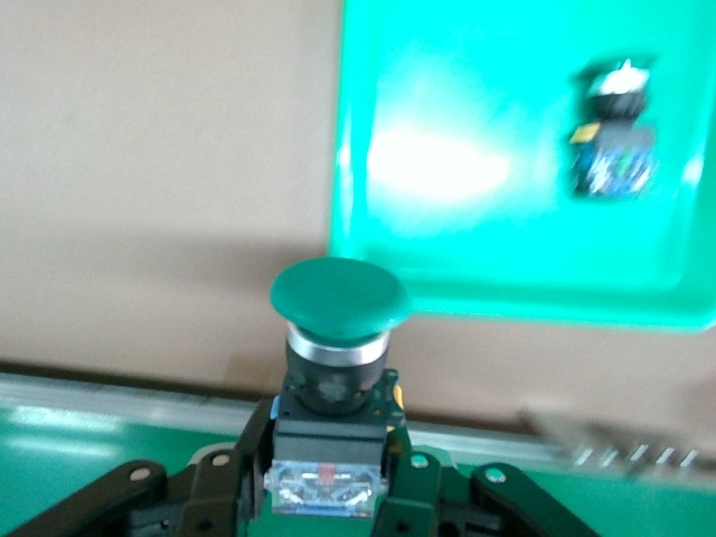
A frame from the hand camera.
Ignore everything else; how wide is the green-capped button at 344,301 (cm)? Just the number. 3.9
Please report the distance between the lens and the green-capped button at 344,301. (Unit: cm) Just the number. 12.0
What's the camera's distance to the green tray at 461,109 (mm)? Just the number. 271
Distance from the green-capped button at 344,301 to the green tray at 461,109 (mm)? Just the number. 199
